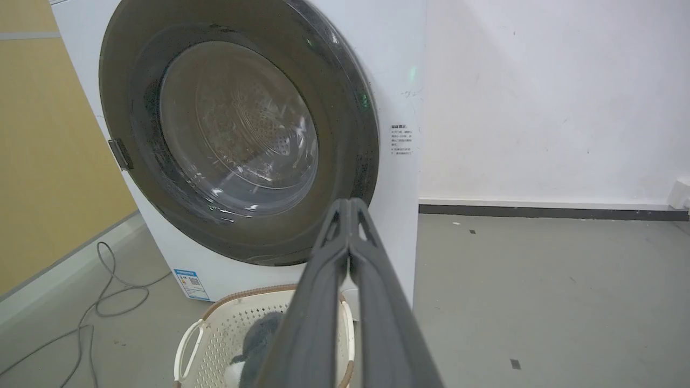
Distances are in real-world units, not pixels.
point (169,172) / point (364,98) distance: 40.9 cm
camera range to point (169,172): 50.3 cm
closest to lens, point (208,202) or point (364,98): Point (364,98)
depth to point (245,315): 58.7 cm
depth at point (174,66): 41.6 cm
